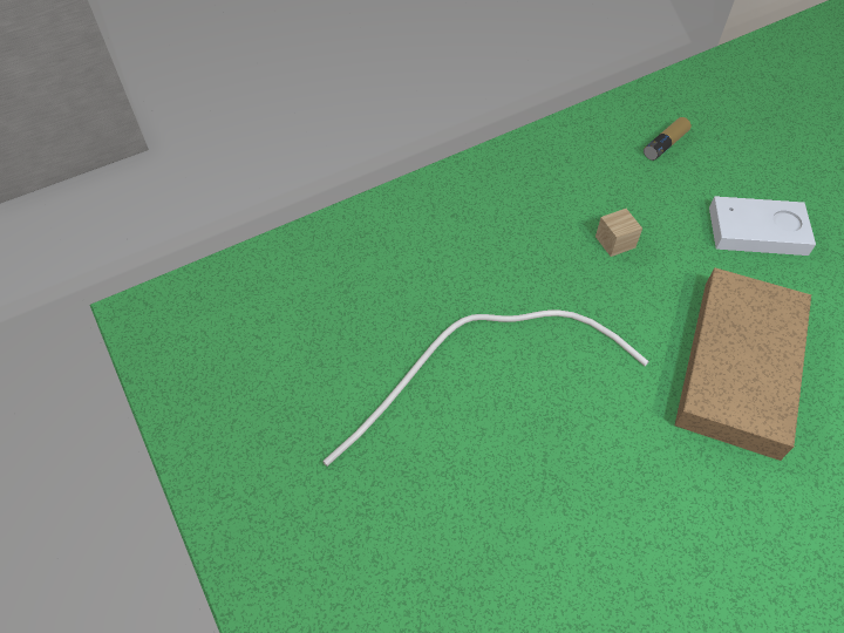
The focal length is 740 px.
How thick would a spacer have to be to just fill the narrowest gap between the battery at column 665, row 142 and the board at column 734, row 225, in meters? 0.079 metres
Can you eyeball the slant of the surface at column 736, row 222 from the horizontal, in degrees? 0 deg
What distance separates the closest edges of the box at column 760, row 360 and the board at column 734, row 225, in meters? 0.050 metres
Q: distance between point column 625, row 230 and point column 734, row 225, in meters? 0.115 metres
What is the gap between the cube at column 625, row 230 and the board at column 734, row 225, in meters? 0.080 metres
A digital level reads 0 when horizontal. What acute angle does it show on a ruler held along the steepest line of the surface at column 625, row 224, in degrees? 0 deg
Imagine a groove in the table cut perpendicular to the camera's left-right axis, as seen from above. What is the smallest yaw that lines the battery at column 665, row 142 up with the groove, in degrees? 45 deg
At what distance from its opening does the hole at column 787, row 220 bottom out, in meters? 0.003 metres
